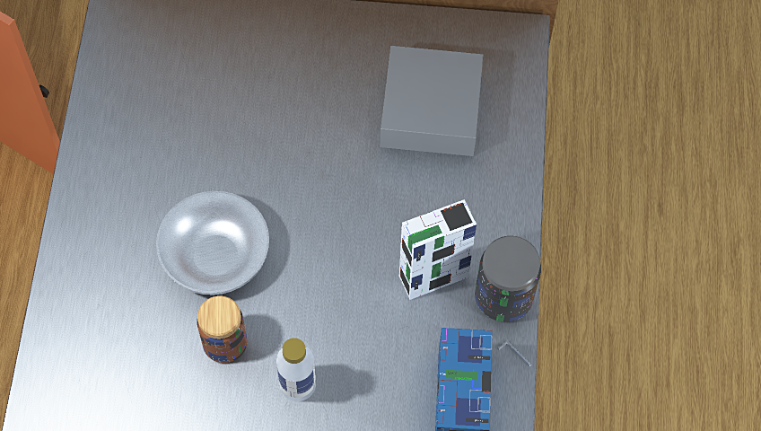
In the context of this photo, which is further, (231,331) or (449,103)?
(449,103)

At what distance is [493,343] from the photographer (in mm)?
2034

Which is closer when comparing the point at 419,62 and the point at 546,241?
the point at 419,62

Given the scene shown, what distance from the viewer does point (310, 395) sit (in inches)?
78.62

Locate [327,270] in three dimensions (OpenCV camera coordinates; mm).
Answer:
(-74, 77, 2079)

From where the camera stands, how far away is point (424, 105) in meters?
2.13

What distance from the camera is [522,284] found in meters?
1.95

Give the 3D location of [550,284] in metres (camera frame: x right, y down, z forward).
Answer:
(0.339, 0.137, 2.979)

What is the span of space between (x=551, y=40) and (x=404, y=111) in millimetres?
1175

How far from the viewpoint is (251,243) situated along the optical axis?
208.3cm

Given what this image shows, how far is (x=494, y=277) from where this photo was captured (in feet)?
6.39

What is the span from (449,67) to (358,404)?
0.51 m

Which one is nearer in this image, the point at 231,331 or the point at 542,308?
the point at 231,331

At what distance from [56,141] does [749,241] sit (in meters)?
1.40

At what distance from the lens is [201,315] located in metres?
1.94

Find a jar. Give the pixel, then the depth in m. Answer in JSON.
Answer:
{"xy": [222, 329], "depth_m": 1.930}

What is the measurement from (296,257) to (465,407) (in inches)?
13.38

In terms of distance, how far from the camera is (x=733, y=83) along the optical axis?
10.468ft

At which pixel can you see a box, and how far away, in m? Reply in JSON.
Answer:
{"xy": [432, 101], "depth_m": 2.138}
